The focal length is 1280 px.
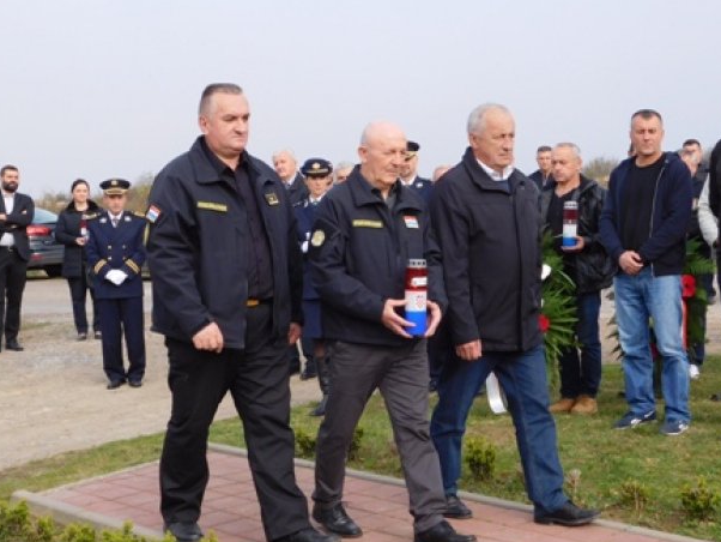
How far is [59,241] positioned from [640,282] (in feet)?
33.6

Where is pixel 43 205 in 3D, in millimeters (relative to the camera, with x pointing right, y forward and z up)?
(-11557, 46782, 2382)

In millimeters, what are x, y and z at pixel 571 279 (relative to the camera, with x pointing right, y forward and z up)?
(1633, 9892, -69)

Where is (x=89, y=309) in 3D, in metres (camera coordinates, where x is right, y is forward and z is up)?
(-4.54, 21.49, -0.65)

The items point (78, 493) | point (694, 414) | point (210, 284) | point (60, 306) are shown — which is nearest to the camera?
point (210, 284)

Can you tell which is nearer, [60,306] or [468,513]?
[468,513]

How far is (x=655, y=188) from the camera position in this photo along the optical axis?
886 cm

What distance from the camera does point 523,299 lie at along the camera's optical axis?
6772 millimetres

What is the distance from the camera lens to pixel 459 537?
6.29 meters

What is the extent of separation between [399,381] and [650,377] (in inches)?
130

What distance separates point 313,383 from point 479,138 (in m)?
6.19

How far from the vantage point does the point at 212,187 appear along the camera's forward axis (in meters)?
6.19

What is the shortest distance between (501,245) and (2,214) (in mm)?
10789

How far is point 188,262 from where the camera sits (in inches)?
240

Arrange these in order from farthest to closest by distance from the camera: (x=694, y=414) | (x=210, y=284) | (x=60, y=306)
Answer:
(x=60, y=306)
(x=694, y=414)
(x=210, y=284)

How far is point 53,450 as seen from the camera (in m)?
10.1

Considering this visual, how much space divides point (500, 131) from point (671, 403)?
309 centimetres

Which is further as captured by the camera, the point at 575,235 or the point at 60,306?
the point at 60,306

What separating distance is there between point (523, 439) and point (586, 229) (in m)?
3.46

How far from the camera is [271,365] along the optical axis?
21.0 ft

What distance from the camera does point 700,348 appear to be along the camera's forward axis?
11.5 metres

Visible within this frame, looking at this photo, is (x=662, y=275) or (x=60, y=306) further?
(x=60, y=306)

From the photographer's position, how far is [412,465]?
641 centimetres
